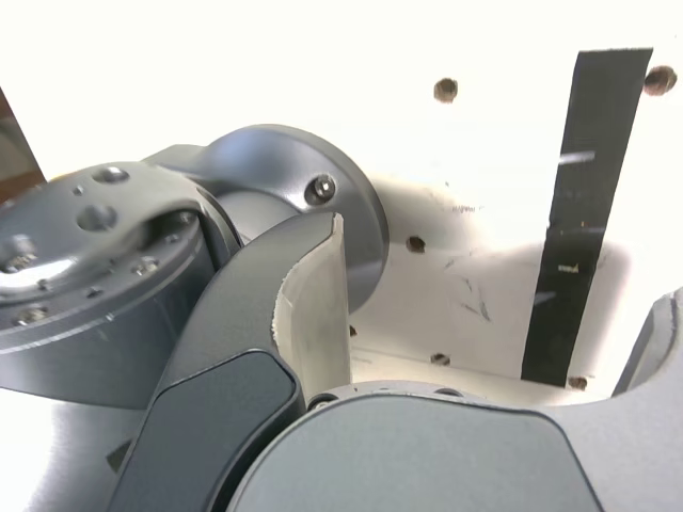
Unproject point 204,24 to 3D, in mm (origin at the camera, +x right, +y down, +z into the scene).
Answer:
(-55, -95, 169)

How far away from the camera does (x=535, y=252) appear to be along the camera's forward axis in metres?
0.172

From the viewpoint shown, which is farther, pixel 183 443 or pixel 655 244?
pixel 655 244

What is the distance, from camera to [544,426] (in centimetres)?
5.4

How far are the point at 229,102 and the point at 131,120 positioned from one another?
61 mm

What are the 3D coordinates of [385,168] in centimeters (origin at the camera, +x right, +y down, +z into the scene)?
(2.0, -3.7, 17.5)

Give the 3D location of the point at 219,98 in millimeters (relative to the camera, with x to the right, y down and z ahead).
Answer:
(-53, -71, 185)

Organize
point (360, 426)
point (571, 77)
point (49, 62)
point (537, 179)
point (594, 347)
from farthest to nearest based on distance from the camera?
point (49, 62) > point (594, 347) > point (537, 179) > point (571, 77) > point (360, 426)

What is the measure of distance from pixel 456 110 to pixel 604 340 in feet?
0.396

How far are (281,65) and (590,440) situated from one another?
16.2cm

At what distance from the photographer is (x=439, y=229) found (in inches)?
7.16

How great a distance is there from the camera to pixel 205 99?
18.8 centimetres

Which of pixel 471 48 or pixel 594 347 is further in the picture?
pixel 594 347

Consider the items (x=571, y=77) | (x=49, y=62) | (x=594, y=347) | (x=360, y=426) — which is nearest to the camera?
(x=360, y=426)

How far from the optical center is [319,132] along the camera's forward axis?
177mm

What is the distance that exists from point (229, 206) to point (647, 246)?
0.163 metres

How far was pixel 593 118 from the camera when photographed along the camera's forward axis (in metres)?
0.140

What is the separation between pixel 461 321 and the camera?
204 mm

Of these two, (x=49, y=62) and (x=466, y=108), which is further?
(x=49, y=62)

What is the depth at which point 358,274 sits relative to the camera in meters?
0.196

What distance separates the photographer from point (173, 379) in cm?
7.2

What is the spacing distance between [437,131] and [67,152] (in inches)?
8.17

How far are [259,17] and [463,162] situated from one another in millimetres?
97
